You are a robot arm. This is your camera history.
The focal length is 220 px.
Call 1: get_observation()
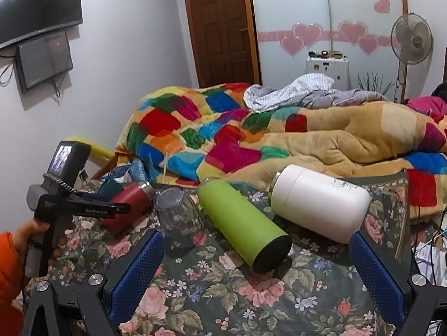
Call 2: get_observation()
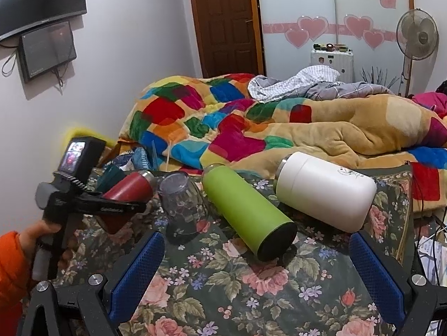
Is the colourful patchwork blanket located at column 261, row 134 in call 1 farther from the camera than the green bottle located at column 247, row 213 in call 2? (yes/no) Yes.
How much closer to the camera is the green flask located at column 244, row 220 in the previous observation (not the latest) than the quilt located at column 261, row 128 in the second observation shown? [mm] 463 millimeters.
